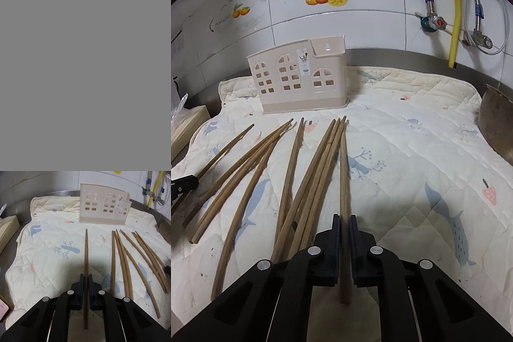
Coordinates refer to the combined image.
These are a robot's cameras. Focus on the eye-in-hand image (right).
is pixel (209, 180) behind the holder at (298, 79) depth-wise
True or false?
false

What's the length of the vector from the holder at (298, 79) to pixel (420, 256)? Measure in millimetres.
313 millimetres

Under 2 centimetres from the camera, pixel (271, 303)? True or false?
false

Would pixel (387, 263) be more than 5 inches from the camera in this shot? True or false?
false

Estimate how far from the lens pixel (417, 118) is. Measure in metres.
0.256 metres

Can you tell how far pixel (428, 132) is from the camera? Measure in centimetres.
22.1 centimetres

